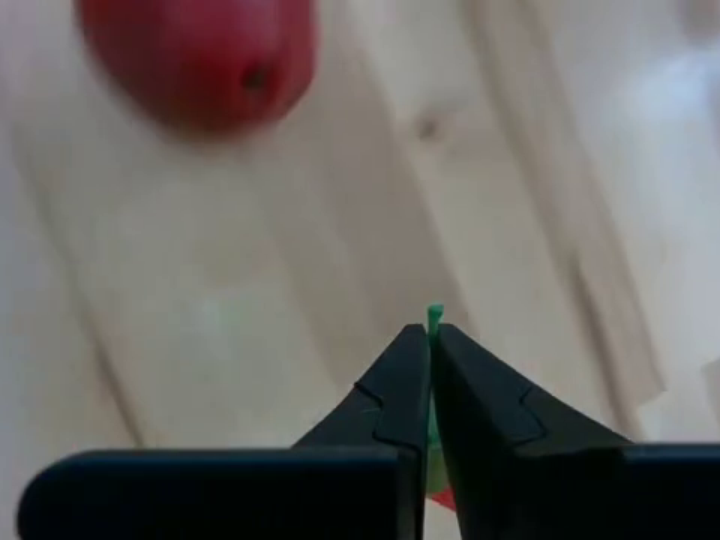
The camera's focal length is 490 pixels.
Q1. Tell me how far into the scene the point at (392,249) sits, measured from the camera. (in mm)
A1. The depth is 139 mm.

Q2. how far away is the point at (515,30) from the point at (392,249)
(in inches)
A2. Roughly 3.1 in in a straight line.

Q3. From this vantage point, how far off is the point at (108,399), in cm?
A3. The depth is 12.6 cm.

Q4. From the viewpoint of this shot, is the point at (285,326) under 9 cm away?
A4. no

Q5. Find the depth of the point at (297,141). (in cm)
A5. Roughly 13.3 cm from the viewpoint.

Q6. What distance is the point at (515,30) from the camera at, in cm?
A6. Roughly 14.5 cm.

